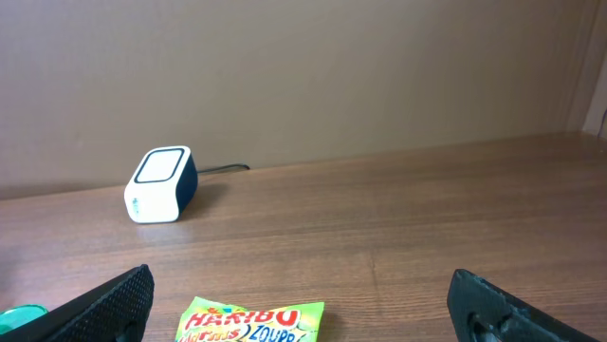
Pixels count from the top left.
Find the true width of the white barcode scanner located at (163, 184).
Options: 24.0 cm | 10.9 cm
10.9 cm
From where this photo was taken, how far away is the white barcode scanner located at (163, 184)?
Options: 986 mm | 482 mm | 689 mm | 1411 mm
482 mm
